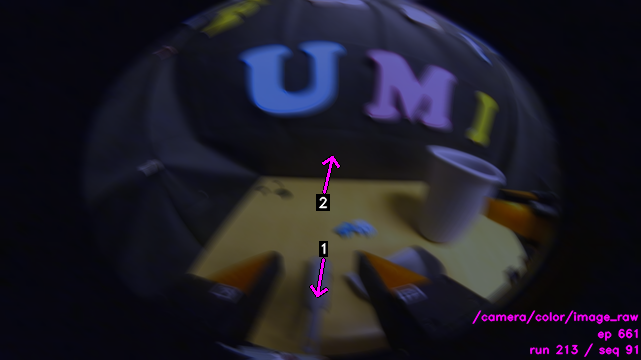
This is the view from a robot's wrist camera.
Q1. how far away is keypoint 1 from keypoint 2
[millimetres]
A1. 485

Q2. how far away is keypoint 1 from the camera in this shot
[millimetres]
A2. 208

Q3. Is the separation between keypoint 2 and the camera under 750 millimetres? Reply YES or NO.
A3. YES

